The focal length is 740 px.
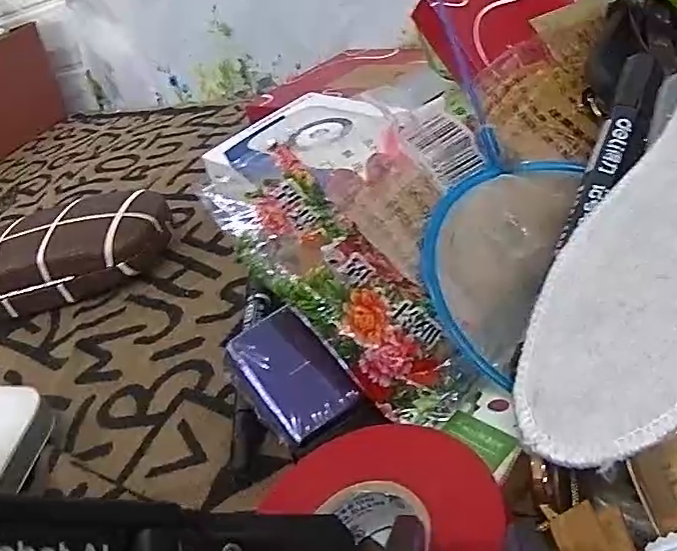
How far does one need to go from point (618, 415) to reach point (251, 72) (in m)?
0.490

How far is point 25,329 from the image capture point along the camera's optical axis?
35.9 centimetres

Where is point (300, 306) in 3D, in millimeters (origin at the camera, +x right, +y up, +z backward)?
(-11, -9, -221)

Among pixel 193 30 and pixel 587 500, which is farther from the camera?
pixel 193 30

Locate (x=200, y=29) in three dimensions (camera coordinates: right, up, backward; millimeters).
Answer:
(-120, 205, -594)

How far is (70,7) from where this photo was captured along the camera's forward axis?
0.666m

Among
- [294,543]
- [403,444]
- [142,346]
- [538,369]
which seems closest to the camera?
[294,543]

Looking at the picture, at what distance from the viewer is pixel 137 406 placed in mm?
277

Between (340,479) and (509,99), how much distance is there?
0.573ft

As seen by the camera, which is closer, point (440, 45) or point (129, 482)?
point (129, 482)

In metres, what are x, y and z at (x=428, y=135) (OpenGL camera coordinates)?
(0.030, 0.049, -0.254)

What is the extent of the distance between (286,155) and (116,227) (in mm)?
146

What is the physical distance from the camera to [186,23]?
0.599m

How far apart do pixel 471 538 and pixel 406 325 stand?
0.303 ft

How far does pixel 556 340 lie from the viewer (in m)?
0.193

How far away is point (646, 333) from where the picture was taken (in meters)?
0.176

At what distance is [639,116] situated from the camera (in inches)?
9.77

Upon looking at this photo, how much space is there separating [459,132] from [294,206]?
0.068 metres

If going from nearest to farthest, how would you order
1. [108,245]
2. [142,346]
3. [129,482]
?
[129,482]
[142,346]
[108,245]

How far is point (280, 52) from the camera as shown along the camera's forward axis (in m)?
0.561

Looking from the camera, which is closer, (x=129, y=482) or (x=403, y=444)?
(x=403, y=444)

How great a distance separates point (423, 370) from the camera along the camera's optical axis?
0.217 m

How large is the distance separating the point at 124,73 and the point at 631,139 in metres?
0.556
